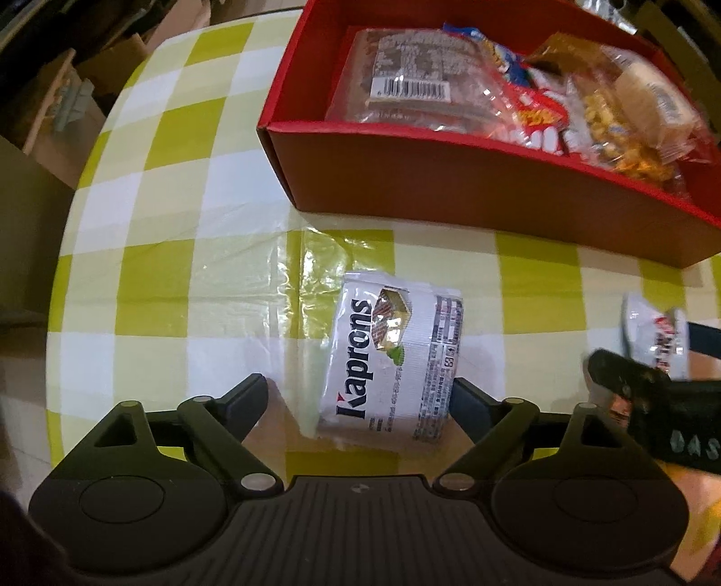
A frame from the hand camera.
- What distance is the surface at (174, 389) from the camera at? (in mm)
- roughly 158 millimeters
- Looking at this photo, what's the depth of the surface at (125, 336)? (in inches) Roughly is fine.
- roughly 6 inches
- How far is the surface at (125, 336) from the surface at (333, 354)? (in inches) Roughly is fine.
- roughly 5 inches
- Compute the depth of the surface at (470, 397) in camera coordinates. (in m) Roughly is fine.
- roughly 0.12 meters
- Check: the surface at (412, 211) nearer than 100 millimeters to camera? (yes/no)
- no
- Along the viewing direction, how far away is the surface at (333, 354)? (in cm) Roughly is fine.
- roughly 14 centimeters
